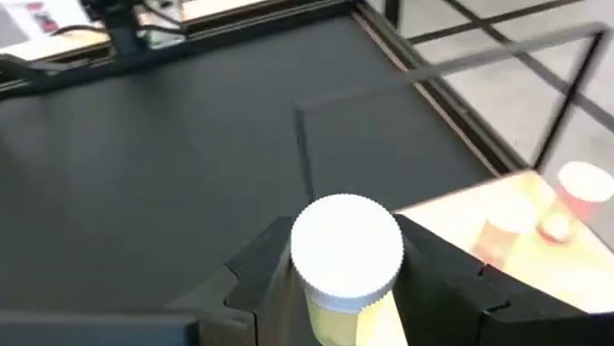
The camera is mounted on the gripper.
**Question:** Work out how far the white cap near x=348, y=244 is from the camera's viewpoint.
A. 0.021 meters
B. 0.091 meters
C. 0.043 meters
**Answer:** B

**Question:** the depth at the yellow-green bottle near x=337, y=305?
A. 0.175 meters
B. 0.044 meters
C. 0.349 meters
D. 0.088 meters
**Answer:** D

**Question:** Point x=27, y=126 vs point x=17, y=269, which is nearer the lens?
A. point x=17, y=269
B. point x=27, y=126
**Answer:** A

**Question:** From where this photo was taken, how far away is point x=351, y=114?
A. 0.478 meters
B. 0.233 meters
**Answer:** A

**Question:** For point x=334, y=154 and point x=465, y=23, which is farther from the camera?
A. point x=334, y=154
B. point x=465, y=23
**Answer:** B

